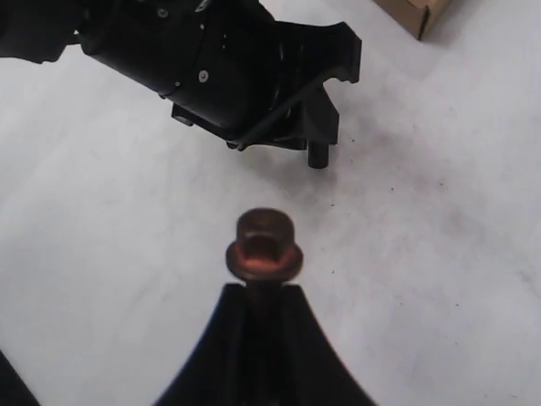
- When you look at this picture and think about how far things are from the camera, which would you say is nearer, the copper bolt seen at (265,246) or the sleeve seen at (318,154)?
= copper bolt
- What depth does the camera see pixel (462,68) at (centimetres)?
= 31.8
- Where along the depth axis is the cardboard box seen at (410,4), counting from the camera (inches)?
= 12.2
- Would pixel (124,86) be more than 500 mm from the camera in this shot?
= no
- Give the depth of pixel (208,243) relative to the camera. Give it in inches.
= 13.4
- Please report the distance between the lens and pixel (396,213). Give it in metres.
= 0.316
